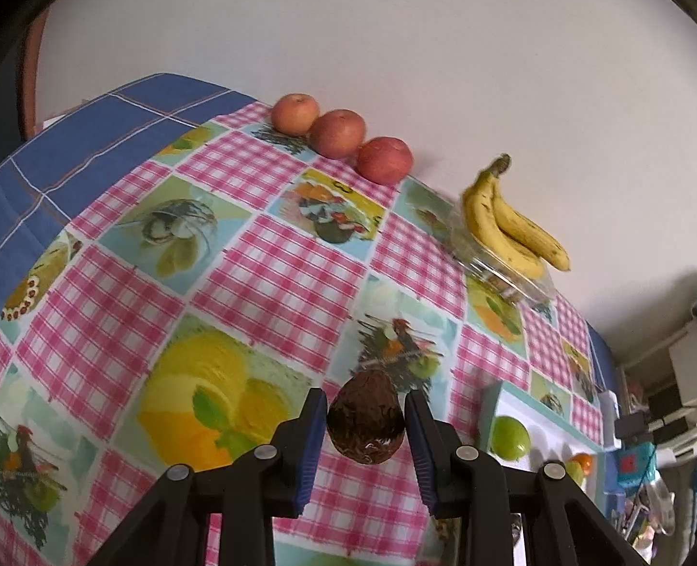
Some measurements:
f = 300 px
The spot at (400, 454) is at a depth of 207 mm.
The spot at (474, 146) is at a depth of 411 mm.
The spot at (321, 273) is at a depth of 278 mm.
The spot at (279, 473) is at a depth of 66 mm.
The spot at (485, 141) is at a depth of 399 mm.
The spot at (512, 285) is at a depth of 354 mm.
